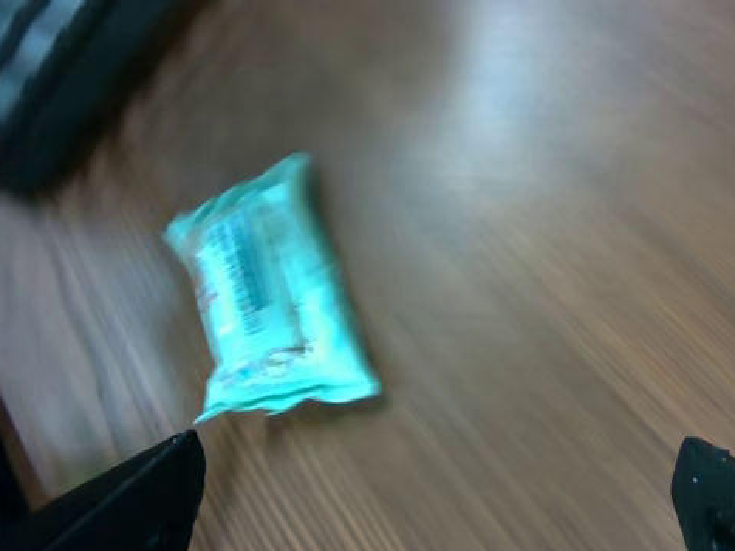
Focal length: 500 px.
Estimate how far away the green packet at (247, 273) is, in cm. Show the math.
Real size ≈ 11.5 cm
Opposite edges: (223, 194), (289, 407)
Apparent size = √((289 - 223)² + (407 - 194)²) = 223 px
Depth = focal length × real size / apparent size = 500 × 11.5 / 223 = 25.8 cm
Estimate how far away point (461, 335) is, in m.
0.24
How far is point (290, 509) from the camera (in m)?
0.26
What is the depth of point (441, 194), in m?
0.25
